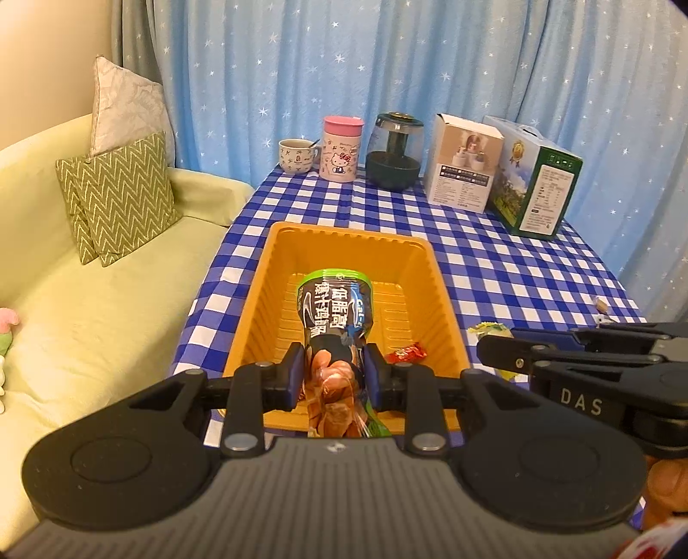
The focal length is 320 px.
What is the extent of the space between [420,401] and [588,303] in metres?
0.59

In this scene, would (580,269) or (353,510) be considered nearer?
(353,510)

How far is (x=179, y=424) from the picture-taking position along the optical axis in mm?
62

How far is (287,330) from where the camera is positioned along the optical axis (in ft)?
1.21

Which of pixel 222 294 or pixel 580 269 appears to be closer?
pixel 222 294

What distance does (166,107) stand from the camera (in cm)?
106.8

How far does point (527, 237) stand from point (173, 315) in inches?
35.76

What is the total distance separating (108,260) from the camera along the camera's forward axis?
35.48 inches

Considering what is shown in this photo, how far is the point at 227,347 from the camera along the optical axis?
1.116ft

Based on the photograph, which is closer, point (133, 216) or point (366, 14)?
point (366, 14)

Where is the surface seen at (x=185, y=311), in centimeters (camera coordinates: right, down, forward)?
(-42.5, 11.1, 83.4)

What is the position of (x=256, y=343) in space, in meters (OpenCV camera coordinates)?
(-0.075, 0.068, 0.293)

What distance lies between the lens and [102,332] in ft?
2.30

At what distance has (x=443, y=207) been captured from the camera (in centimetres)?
66.7

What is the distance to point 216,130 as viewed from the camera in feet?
3.67

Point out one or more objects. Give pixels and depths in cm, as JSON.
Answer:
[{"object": "dark jar", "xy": [397, 152], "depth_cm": 68.0}, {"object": "white box", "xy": [465, 161], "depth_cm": 61.0}, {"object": "green box", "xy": [535, 176], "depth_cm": 52.4}, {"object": "mug", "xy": [297, 156], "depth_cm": 69.1}, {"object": "sofa", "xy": [108, 310], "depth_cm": 75.9}, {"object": "pink tumbler", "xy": [342, 148], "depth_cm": 67.1}]

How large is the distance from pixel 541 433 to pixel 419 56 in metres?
0.97

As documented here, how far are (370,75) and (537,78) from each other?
1.633 feet
